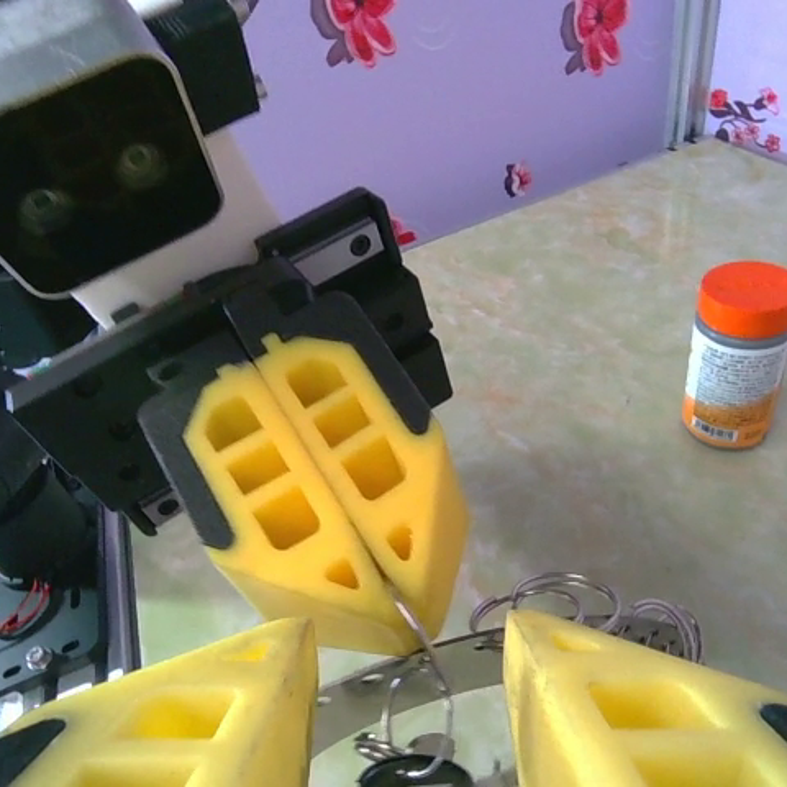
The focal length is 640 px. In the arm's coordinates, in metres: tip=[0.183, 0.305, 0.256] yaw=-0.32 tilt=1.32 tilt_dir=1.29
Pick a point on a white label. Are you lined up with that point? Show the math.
White label: pixel (727, 376)
Going straight down, the gripper lands: below the picture
Gap right in the picture ≈ 0.161 m
Gap up in the picture ≈ 0.241 m
Picture right, in the arm's axes = (cos(yaw), sin(yaw)) = (cos(-0.32), sin(-0.32)) = (0.949, -0.315)
Picture up, in the arm's axes = (-sin(yaw), cos(yaw)) = (0.315, 0.949)
Move = gap right × picture right + gap up × picture up = 0.161 × (0.949, -0.315) + 0.241 × (0.315, 0.949) = (0.229, 0.178) m
Goal = tip + move = (0.183, 0.305) + (0.229, 0.178) = (0.412, 0.483) m
Length of the move = √(0.229² + 0.178²) = 0.290 m
Lined up (within 0.02 m)? 0.290 ≥ 0.02, so no
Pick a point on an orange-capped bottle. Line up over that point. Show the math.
Orange-capped bottle: pixel (748, 307)
Going straight down, the gripper lands: below the picture
Gap right in the picture ≈ 0.166 m
Gap up in the picture ≈ 0.242 m
Picture right, in the arm's axes = (cos(yaw), sin(yaw)) = (cos(-0.32), sin(-0.32)) = (0.949, -0.315)
Picture up, in the arm's axes = (-sin(yaw), cos(yaw)) = (0.315, 0.949)
Move = gap right × picture right + gap up × picture up = 0.166 × (0.949, -0.315) + 0.242 × (0.315, 0.949) = (0.234, 0.177) m
Goal = tip + move = (0.183, 0.305) + (0.234, 0.177) = (0.417, 0.482) m
Length of the move = √(0.234² + 0.177²) = 0.293 m
Lined up to begin with (within 0.02 m)? 0.293 ≥ 0.02, so no
